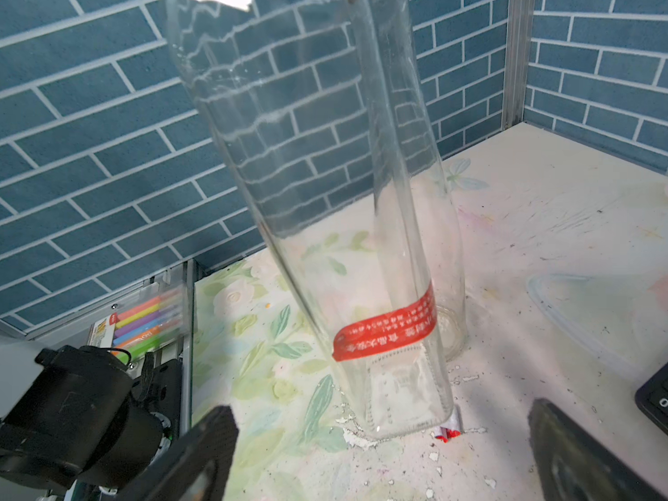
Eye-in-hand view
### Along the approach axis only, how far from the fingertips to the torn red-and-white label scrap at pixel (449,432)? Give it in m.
0.117 m

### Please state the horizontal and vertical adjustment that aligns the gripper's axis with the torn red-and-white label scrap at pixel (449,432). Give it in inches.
Right by 2.7 in and down by 7.3 in

